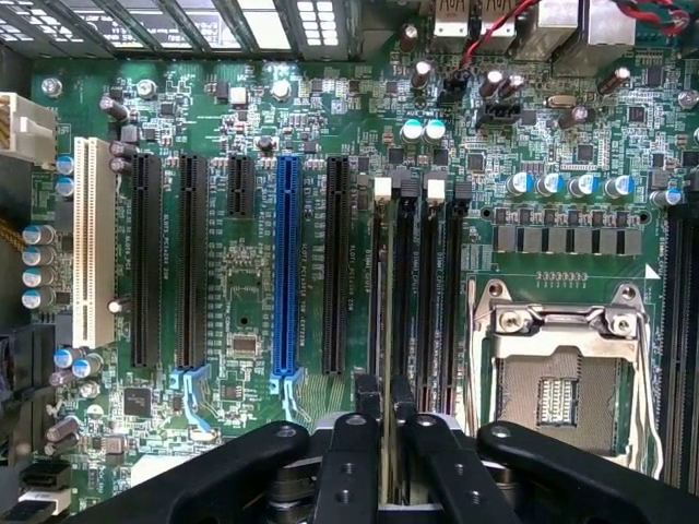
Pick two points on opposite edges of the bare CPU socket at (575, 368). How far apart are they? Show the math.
Real size ≈ 5.8 cm
Edges: (495, 367), (633, 370)
Size in the image = √((633 − 495)² + (370 − 367)²) = 138 px
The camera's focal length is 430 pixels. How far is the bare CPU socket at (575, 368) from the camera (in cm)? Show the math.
Depth = focal length × real size / size in the image = 430 × 5.8 / 138 = 18.1 cm
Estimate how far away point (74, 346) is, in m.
0.172
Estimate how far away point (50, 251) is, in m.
0.184
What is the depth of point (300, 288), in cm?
18.4
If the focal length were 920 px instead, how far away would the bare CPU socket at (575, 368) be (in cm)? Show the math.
Depth = focal length × real size / size in the image = 920 × 5.8 / 138 = 38.7 cm
